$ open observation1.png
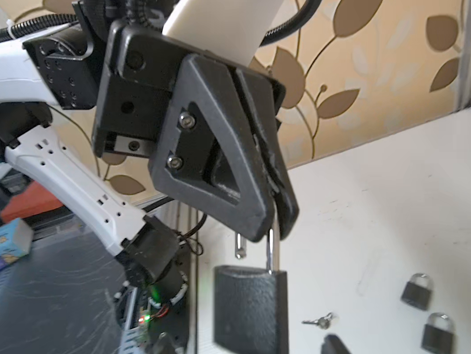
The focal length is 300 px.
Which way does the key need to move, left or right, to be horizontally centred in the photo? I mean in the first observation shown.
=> left
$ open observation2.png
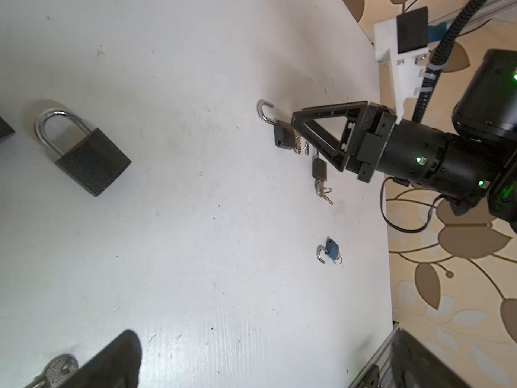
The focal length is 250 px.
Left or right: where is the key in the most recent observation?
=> left
